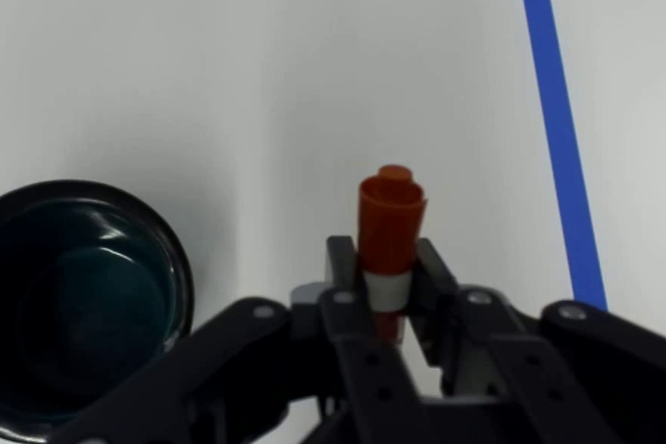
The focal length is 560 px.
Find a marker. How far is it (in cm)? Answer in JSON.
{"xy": [390, 228], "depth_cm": 14.9}
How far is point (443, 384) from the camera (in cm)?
13.6
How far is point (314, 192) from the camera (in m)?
0.35
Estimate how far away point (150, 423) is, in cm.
8.8
